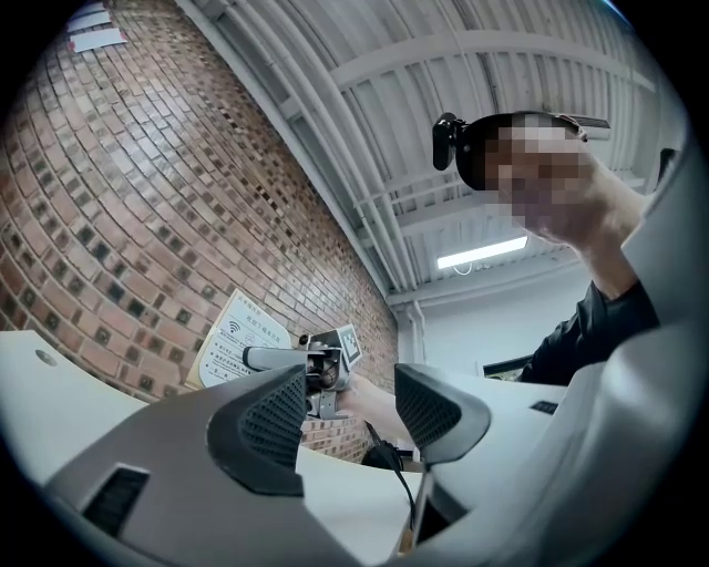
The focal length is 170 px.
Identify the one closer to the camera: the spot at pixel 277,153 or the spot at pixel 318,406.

the spot at pixel 318,406

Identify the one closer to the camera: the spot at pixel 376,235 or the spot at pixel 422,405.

the spot at pixel 422,405

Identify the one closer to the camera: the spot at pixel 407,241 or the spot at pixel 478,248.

the spot at pixel 478,248

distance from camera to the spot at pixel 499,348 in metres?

approx. 2.15 metres

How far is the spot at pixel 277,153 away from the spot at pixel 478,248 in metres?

approx. 2.25 metres

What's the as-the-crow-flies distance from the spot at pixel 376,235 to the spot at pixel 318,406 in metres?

approx. 1.97 metres

